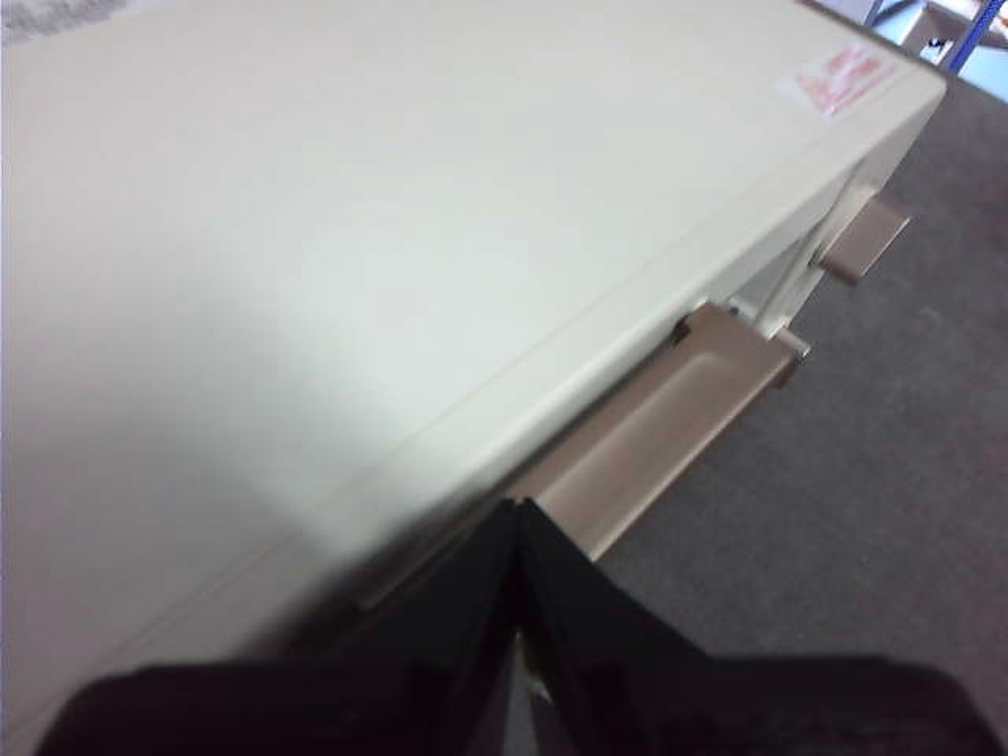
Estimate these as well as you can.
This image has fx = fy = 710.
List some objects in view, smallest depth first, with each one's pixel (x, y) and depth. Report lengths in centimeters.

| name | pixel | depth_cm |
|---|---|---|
| brown metal bracket | [608, 466] | 15.6 |
| brown metal bracket | [860, 244] | 27.3 |

